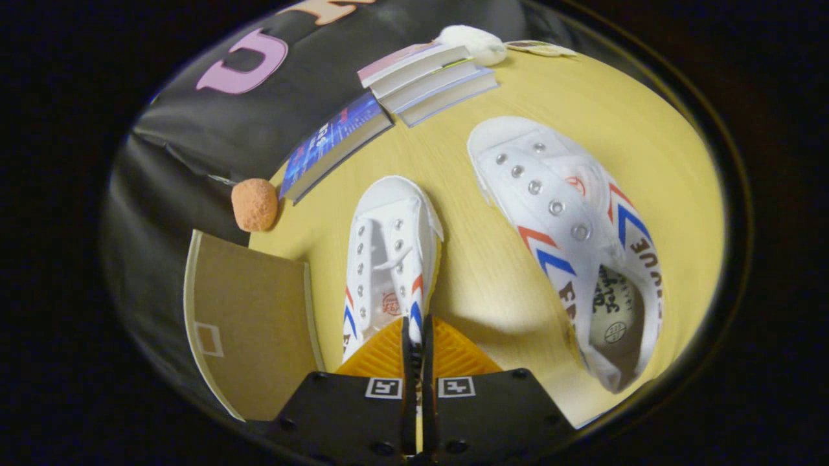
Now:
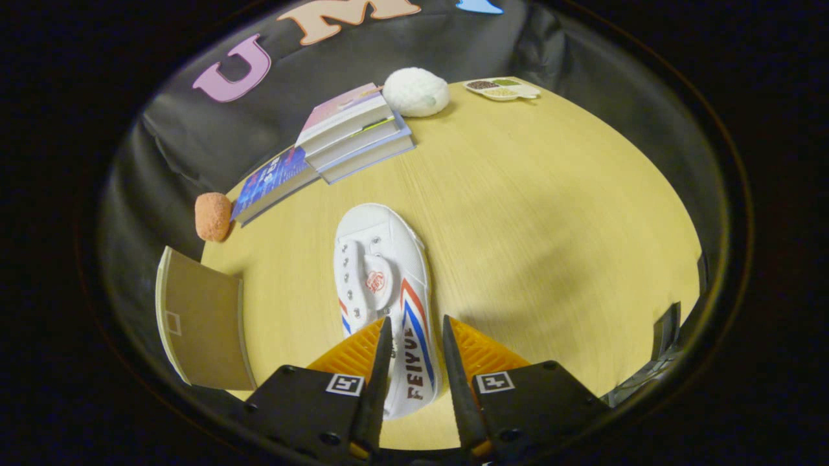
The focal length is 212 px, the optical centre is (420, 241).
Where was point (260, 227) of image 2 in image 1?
[321, 196]
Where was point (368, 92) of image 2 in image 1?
[423, 46]
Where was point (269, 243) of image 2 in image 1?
[340, 207]
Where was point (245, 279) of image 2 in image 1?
[312, 261]
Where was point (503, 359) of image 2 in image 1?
on the gripper
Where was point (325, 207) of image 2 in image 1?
[418, 147]
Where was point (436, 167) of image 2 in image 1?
[537, 98]
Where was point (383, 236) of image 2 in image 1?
[549, 142]
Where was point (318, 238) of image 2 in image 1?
[422, 179]
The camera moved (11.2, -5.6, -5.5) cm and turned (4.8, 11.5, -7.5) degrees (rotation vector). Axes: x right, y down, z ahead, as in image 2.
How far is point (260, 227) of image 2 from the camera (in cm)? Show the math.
In image 1: (321, 196)
Lens distortion: too large to triangulate
Depth by eye ~ 34.6 cm
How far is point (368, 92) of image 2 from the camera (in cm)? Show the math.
In image 1: (423, 46)
Lens distortion: too large to triangulate
Depth by eye ~ 30.5 cm
